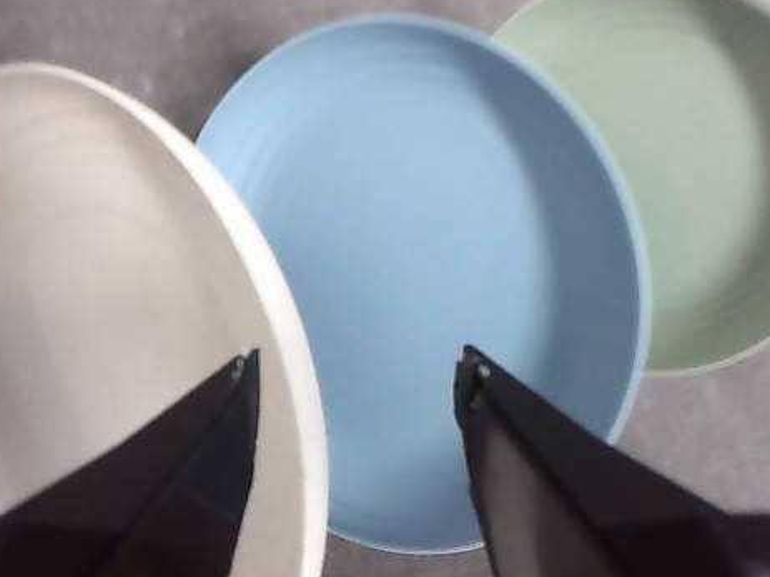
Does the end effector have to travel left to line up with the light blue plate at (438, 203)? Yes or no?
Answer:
No
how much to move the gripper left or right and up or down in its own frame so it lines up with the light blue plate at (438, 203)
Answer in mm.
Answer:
It's 31 mm right and 26 mm down in the gripper's frame.
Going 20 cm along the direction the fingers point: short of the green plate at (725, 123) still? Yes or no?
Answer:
Yes
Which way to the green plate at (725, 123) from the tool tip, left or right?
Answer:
Should be right.
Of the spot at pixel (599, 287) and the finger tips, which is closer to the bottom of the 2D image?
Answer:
The finger tips are closer to the bottom edge than the spot at pixel (599, 287).
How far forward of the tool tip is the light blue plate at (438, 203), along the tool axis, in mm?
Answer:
166 mm or so.
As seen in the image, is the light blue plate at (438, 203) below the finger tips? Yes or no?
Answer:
No.
